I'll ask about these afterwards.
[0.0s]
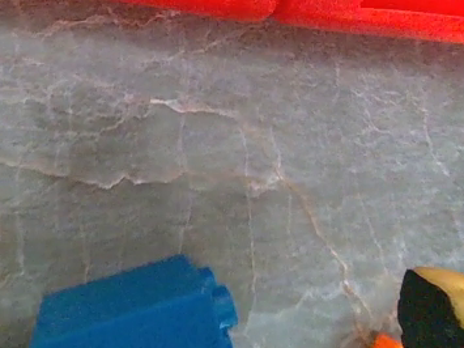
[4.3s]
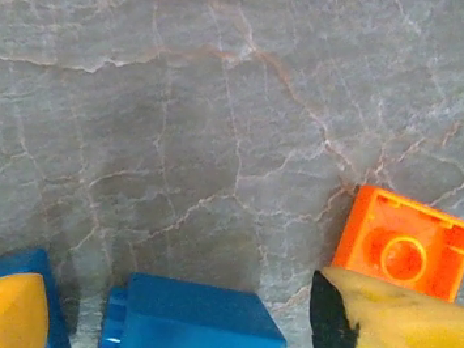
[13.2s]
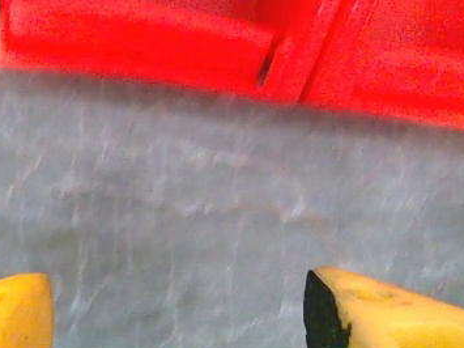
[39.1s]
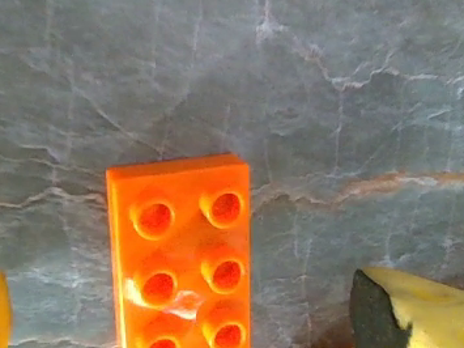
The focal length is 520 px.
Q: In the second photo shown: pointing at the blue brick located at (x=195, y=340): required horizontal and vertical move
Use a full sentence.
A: The alignment correction needed for the blue brick located at (x=195, y=340) in the end effector's frame is 0.5 centimeters to the right and 2.8 centimeters down.
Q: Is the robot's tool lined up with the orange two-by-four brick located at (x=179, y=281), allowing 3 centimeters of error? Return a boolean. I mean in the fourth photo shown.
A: true
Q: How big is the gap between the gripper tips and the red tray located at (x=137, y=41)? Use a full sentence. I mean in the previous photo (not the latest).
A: The gap from the gripper tips to the red tray located at (x=137, y=41) is around 9.8 centimeters.
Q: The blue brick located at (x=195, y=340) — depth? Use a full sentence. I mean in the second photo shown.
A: From the lens, the blue brick located at (x=195, y=340) is about 11.7 centimeters away.
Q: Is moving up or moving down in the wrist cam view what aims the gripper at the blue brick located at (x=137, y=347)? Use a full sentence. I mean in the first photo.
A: For pointing at the blue brick located at (x=137, y=347), the required shift in the wrist image is down.
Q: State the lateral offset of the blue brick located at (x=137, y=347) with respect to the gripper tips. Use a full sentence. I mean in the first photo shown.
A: Taken left-right from the claw, the blue brick located at (x=137, y=347) is located 0.8 centimeters to the left.
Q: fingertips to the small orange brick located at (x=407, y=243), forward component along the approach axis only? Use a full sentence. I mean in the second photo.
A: The approach-axis offset between the TCP and the small orange brick located at (x=407, y=243) is 4.2 centimeters.
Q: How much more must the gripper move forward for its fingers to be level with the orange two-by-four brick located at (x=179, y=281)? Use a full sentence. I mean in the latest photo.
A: Counting only the direction the gripper points, the orange two-by-four brick located at (x=179, y=281) is ahead of the jaw tips by 1.7 centimeters.
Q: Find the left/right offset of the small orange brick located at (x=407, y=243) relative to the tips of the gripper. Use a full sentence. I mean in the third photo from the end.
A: Relative to the jaws, the side-to-side position of the small orange brick located at (x=407, y=243) is 6.4 centimeters to the right.
